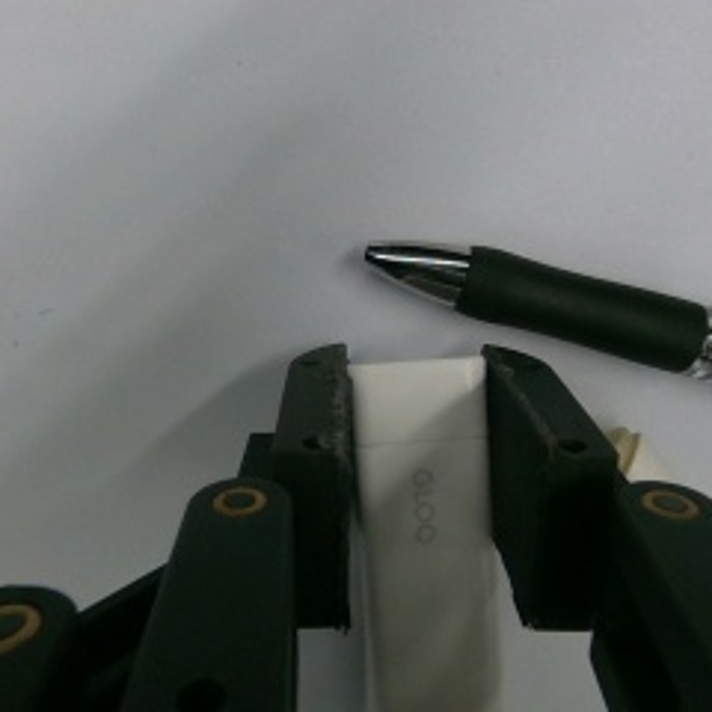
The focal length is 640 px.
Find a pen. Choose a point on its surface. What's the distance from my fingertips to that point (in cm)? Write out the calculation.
Where the fingertips would meet: pixel (417, 393), depth ≈ 11.2 cm
Pen: pixel (683, 336), depth ≈ 9.9 cm
Ahead = object depth - fingertip depth = 9.9 - 11.2 = -1.3 cm
Right of the fingertips ≈ 4.0 cm
Down from the fingertips ≈ -0.9 cm
Straight-line distance = √(ahead² + right² + down²) = √((-1.3)² + 4.0² + (-0.9)²) = 4.3 cm
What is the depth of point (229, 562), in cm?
6.0
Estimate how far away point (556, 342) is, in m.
0.109
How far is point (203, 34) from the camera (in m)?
0.109
